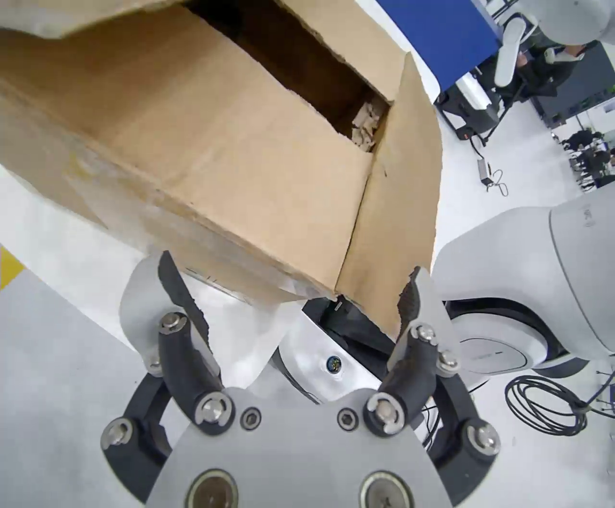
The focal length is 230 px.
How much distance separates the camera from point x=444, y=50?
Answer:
81.8 centimetres.
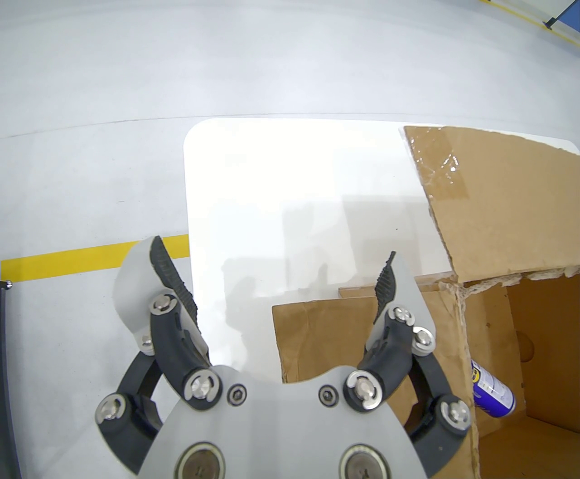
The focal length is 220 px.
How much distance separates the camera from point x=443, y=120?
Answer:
128.4 centimetres.
